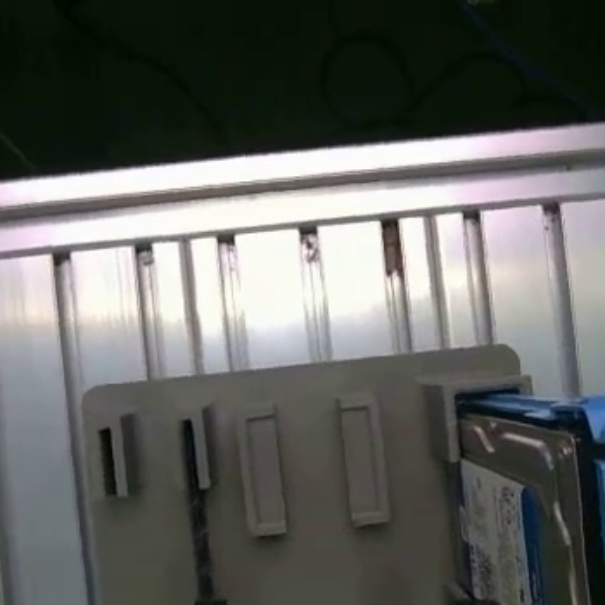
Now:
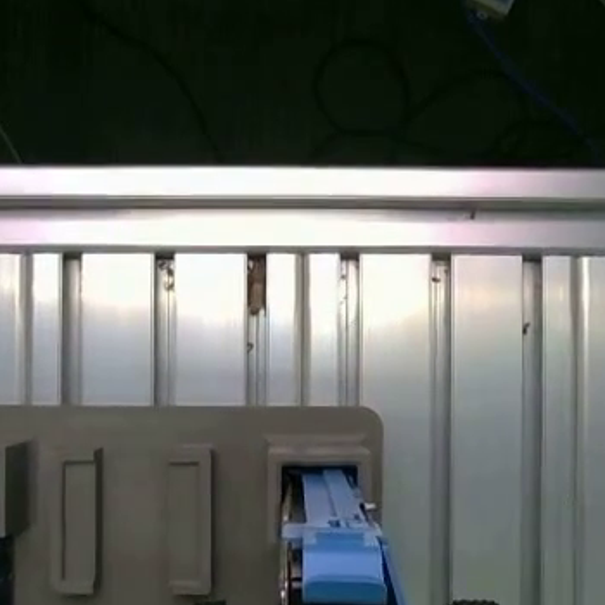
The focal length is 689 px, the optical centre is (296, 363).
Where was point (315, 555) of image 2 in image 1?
[597, 412]
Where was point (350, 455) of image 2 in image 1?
[507, 381]
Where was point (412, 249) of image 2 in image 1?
[525, 202]
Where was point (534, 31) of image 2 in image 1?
[525, 11]
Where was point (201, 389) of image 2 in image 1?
[353, 345]
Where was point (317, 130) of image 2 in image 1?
[327, 127]
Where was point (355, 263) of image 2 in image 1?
[474, 220]
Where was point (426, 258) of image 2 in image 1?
[537, 209]
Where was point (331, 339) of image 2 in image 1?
[463, 289]
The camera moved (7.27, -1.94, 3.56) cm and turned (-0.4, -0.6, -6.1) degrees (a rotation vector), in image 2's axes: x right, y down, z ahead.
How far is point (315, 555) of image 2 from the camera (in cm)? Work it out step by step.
Match in image 1: (597, 412)
Lens distortion: small
Without the rotation = (597, 412) rotated by (0.4, 0.6, 6.1) degrees = (599, 440)
Disparity in x = 599 − 315 = 284 px
Pixels from centre = 599 − 296 = 303 px
Depth = (focal length × move right − pixels from centre × move ahead) / disparity = (689 × 7.27 − 303 × 3.56) / 284 = (5009.03 − 1078.68) / 284 = 3930.35 / 284 = 13.8 cm
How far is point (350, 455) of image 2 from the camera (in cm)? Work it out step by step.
Match in image 1: (507, 381)
Lens distortion: small
Without the rotation = (507, 381) rotated by (0.4, 0.6, 6.1) degrees = (512, 399)
Disparity in x = 512 − 350 = 162 px
Pixels from centre = 512 − 296 = 216 px
Depth = (focal length × move right − pixels from centre × move ahead) / disparity = (689 × 7.27 − 216 × 3.56) / 162 = (5009.03 − 768.96) / 162 = 4240.07 / 162 = 26.2 cm
